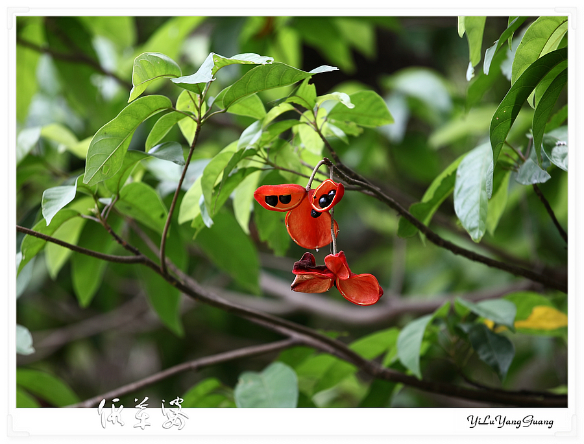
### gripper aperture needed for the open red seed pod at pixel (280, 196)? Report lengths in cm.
2.1 cm

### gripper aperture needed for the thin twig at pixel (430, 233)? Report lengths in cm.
0.9 cm

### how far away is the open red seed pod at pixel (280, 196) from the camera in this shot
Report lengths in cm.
60.0 cm

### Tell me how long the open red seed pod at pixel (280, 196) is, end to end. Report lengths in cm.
4.3 cm

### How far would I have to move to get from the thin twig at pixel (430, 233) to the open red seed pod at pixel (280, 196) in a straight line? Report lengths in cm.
20.5 cm

